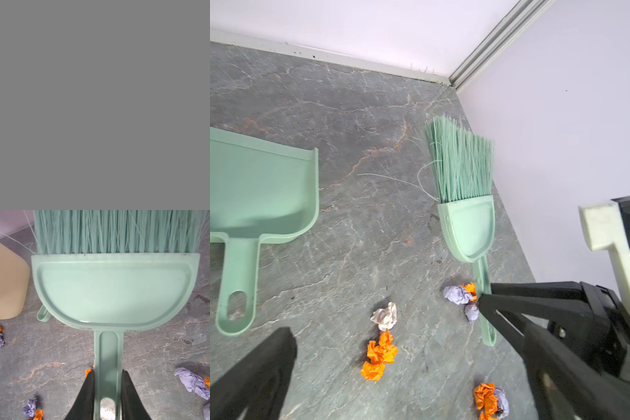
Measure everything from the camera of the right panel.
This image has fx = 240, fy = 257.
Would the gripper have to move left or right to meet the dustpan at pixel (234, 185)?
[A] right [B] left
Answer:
[B] left
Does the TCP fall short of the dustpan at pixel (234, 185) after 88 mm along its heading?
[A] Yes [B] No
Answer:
[A] Yes
